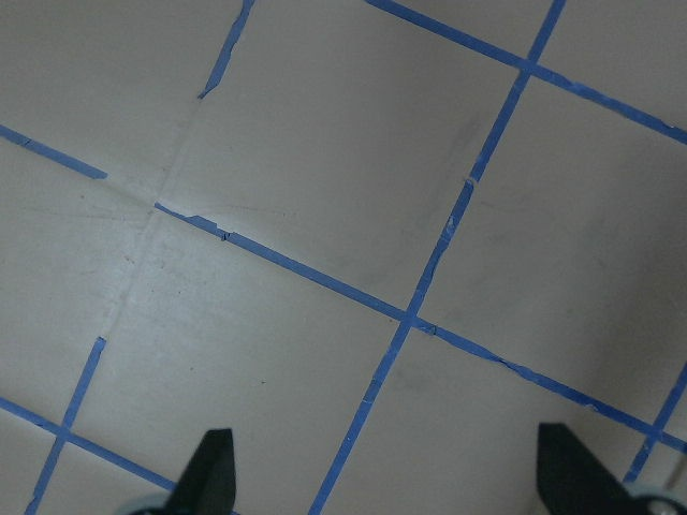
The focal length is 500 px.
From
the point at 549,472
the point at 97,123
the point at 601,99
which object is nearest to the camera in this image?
the point at 549,472

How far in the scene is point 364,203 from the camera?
440mm

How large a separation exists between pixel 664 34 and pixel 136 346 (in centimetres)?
53.5

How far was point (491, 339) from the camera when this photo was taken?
0.440 m

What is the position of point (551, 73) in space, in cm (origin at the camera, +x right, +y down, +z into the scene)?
(17.4, -15.6, 42.2)

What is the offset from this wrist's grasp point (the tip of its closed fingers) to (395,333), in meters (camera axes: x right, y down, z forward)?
(0.033, 0.010, 0.285)

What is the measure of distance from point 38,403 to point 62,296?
0.352ft

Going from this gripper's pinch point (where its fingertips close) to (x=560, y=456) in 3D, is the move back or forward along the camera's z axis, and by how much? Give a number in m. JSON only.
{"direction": "back", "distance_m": 0.031}

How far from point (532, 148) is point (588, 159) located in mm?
48

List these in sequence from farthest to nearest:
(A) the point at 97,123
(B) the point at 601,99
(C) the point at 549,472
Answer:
(A) the point at 97,123, (B) the point at 601,99, (C) the point at 549,472

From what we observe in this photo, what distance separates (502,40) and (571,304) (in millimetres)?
234

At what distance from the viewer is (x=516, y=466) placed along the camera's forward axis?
1.461 ft

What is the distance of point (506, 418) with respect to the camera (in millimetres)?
443

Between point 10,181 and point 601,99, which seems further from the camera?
point 10,181

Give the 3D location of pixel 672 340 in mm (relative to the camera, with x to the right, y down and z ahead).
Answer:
(282, 72, 429)

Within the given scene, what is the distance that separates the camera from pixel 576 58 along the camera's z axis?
0.420 m

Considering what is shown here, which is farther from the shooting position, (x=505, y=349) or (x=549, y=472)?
(x=505, y=349)

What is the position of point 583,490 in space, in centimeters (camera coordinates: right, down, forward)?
(5.6, 5.5, 11.6)

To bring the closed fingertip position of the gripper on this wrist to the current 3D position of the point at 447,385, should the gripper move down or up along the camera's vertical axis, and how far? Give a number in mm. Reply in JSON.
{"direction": "down", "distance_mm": 57}

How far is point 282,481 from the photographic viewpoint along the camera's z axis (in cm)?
46.1

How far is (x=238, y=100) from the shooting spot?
1.449 ft

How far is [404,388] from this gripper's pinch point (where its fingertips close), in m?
0.297

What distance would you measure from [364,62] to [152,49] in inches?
7.43

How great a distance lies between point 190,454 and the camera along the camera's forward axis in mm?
466

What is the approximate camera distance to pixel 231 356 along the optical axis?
0.457 metres

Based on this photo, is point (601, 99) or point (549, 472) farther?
point (601, 99)

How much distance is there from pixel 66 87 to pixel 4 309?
21.5 centimetres
